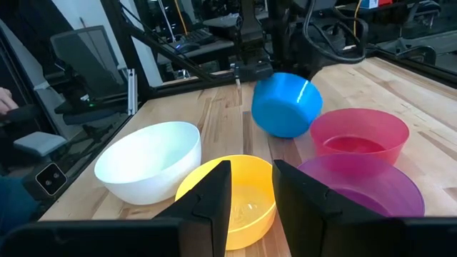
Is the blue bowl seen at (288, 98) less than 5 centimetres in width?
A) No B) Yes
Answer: A) No
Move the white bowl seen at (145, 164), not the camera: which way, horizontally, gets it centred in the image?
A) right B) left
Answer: A) right
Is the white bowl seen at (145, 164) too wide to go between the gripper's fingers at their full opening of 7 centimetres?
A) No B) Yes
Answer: B) Yes
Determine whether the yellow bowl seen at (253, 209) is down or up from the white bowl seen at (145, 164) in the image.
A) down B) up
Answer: A) down
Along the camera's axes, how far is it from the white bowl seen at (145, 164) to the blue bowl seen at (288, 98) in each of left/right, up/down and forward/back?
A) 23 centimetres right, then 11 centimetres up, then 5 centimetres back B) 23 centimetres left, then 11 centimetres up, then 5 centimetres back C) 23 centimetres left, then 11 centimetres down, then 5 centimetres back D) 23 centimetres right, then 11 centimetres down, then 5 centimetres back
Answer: A) 23 centimetres right, then 11 centimetres up, then 5 centimetres back
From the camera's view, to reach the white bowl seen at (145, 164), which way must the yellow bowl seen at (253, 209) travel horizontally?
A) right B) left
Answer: B) left
